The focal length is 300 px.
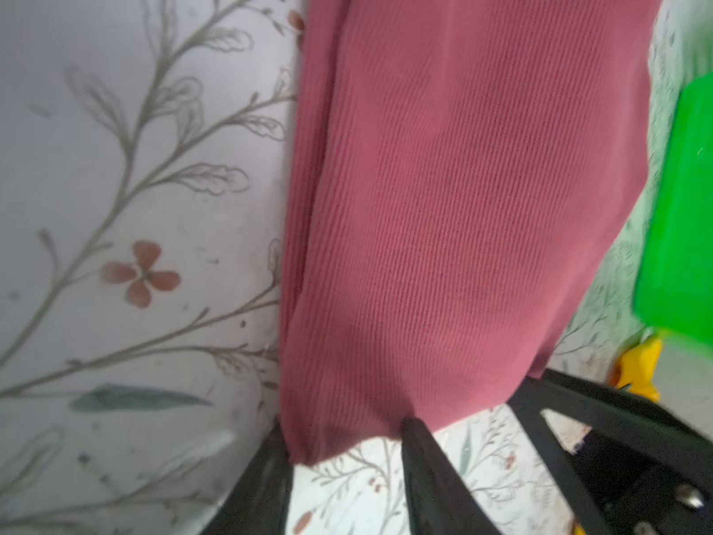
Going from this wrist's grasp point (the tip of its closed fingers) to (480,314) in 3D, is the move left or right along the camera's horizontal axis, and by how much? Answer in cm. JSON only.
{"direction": "right", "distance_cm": 4.6}

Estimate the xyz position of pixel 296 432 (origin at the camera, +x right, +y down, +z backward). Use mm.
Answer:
(-17, 45, -87)

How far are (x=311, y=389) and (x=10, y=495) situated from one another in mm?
63

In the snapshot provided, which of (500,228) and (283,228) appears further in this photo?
(500,228)

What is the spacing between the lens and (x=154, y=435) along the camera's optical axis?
0.238 feet

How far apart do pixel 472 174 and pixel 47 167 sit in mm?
109

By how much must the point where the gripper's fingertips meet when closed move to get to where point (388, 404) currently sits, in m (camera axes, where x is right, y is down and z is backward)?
(0.010, -0.007, -0.005)

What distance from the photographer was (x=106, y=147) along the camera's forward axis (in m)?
0.06

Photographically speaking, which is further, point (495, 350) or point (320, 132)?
point (495, 350)

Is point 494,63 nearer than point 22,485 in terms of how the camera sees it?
No

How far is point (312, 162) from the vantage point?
0.08 meters

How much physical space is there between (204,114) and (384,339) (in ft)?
0.25

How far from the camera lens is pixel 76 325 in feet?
0.20

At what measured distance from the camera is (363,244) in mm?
89

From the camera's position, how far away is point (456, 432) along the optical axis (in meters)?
0.15

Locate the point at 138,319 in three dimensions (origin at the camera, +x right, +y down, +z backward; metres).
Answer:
(-0.050, 0.011, -0.069)

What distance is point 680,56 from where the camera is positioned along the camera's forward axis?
0.32 metres

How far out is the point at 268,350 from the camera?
0.281 feet

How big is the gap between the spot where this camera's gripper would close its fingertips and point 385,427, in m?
0.01

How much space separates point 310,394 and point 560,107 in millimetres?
125

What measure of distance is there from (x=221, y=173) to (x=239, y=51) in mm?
29

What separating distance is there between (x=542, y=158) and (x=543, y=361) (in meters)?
0.10

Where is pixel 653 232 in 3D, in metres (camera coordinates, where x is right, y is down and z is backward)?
(0.357, -0.040, -0.358)

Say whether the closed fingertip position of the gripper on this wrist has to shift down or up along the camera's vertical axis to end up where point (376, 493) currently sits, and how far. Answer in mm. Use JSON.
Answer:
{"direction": "down", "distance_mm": 34}

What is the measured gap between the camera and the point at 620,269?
309 mm
